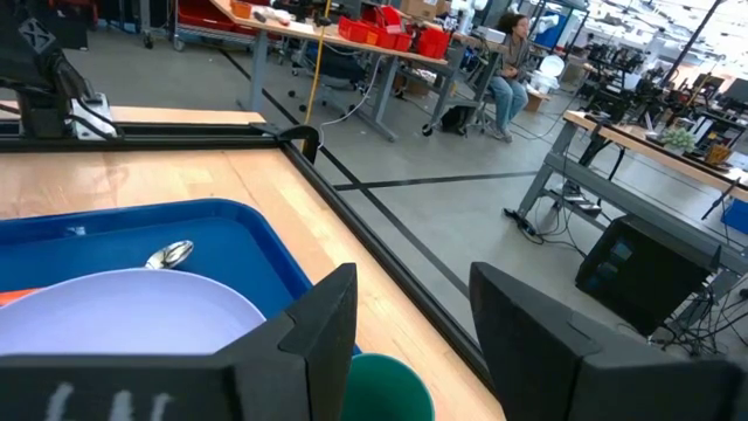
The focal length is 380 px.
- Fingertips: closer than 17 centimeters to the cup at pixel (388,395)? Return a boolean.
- false
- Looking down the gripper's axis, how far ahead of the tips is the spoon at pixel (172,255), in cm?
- around 28.4 centimeters
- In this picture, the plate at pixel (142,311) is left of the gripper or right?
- left
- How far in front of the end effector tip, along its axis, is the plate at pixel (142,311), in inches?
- around 8.1 inches
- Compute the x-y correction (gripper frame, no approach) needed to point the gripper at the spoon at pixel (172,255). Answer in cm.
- 24.2 centimeters left, 13.9 centimeters down
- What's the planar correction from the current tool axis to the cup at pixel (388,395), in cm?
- 0.1 centimeters left, 18.2 centimeters down
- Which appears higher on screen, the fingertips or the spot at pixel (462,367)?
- the fingertips
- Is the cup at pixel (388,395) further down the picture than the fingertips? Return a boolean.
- true
